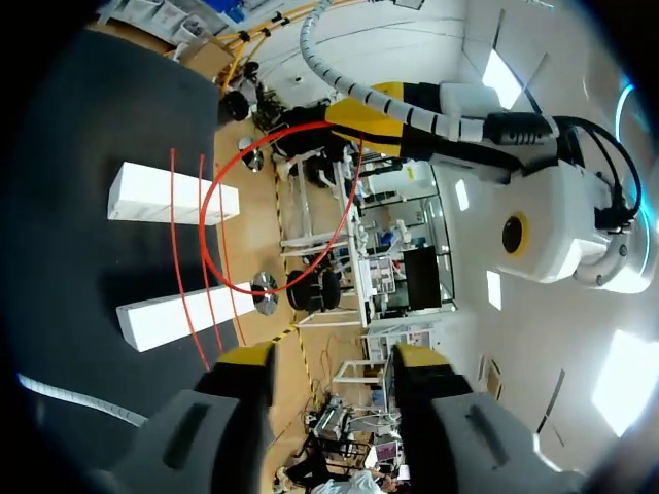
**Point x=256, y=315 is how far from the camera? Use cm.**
It's roughly 165.6 cm from the lens.

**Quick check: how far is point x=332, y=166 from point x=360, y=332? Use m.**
I'd say 3.328 m.

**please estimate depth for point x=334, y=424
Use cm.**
That's 188.8 cm.

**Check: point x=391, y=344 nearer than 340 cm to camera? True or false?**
false

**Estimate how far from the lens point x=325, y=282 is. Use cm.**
About 174.8 cm.

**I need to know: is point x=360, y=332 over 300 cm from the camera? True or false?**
true

